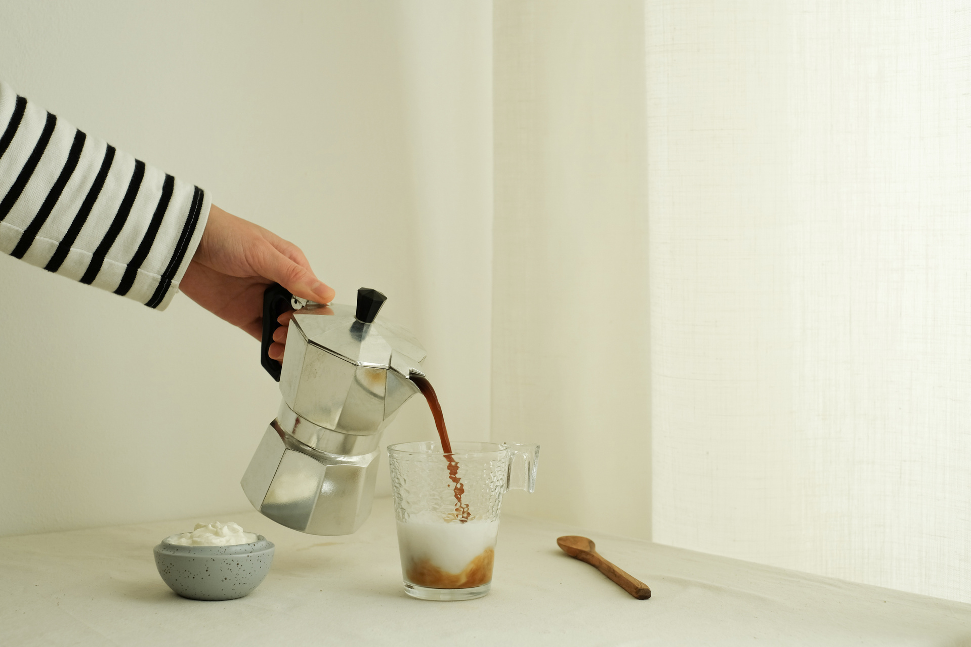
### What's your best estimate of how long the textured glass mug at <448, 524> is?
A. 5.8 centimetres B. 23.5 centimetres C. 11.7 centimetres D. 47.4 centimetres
C

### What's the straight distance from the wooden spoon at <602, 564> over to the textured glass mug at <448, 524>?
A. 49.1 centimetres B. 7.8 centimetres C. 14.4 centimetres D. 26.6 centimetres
C

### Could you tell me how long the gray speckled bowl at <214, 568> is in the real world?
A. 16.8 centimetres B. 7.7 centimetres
B

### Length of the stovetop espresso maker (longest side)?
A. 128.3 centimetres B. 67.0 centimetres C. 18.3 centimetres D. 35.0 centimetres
C

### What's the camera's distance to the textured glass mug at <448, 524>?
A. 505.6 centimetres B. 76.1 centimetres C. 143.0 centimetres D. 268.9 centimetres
B

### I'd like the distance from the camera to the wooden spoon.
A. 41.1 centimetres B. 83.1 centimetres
B

